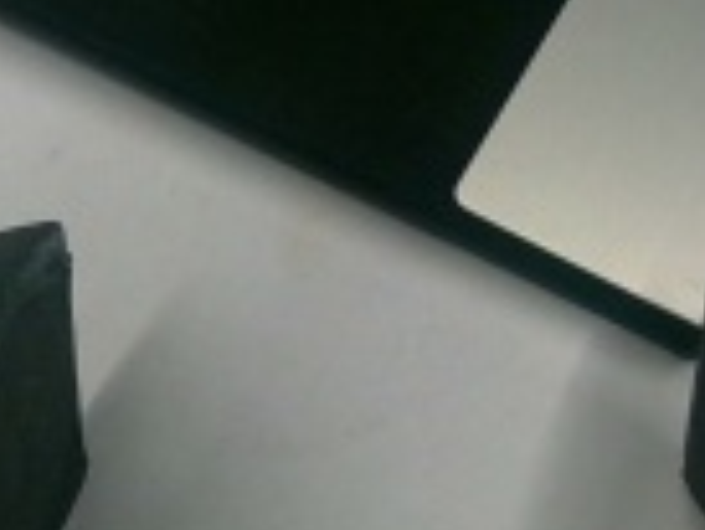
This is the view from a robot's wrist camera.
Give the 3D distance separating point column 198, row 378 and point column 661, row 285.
4.8 cm
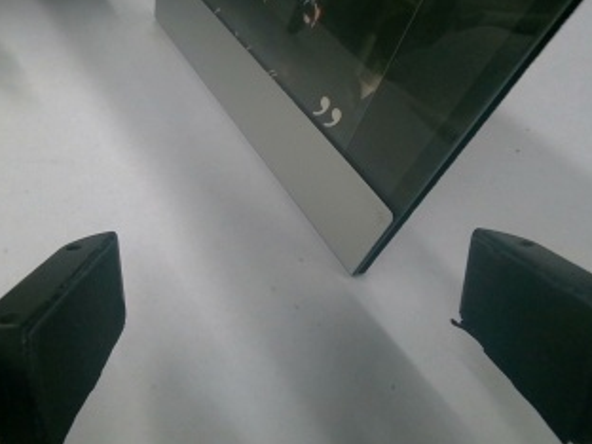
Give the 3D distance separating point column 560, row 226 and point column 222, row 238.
11.7 cm
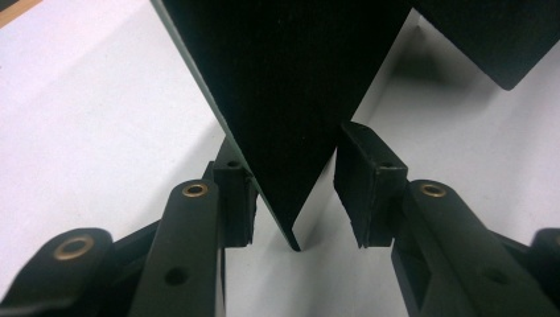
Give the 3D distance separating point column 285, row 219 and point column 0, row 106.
22.8 cm
